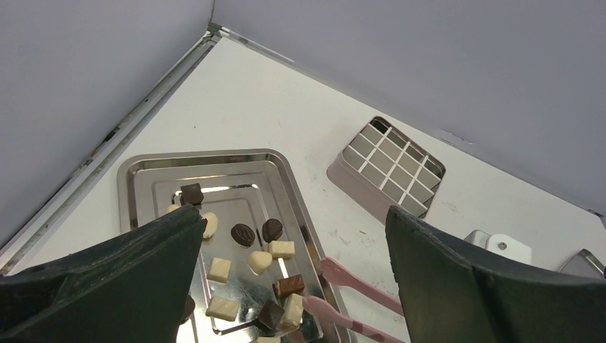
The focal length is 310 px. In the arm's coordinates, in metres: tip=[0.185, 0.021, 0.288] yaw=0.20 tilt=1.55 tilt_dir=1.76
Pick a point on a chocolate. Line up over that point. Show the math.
Chocolate: pixel (243, 234)
Going straight down, the gripper lands at: (209, 328)
Offset right in the picture: about 0.021 m
Offset up in the picture: about 0.119 m
Picture right, in the arm's axes = (cos(yaw), sin(yaw)) = (cos(0.20), sin(0.20)) = (0.980, 0.199)
Picture up, in the arm's axes = (-sin(yaw), cos(yaw)) = (-0.199, 0.980)
Move = offset right * picture right + offset up * picture up = 0.021 * (0.980, 0.199) + 0.119 * (-0.199, 0.980) = (-0.003, 0.121) m
New position = tip + move = (0.185, 0.021) + (-0.003, 0.121) = (0.182, 0.142) m
Distance to move = sqrt((-0.003)^2 + 0.121^2) = 0.121 m
Lined up before moving (within 0.02 m)? 0.121 >= 0.02, so no
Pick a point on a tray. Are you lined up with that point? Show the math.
Tray: pixel (245, 178)
Going straight down, the gripper lands at: (209, 328)
Offset right in the picture: about 0.015 m
Offset up in the picture: about 0.223 m
Picture right, in the arm's axes = (cos(yaw), sin(yaw)) = (cos(0.20), sin(0.20)) = (0.980, 0.199)
Picture up, in the arm's axes = (-sin(yaw), cos(yaw)) = (-0.199, 0.980)
Move = offset right * picture right + offset up * picture up = 0.015 * (0.980, 0.199) + 0.223 * (-0.199, 0.980) = (-0.030, 0.222) m
New position = tip + move = (0.185, 0.021) + (-0.030, 0.222) = (0.155, 0.243) m
Distance to move = sqrt((-0.030)^2 + 0.222^2) = 0.224 m
Lined up (within 0.02 m)? 0.224 >= 0.02, so no
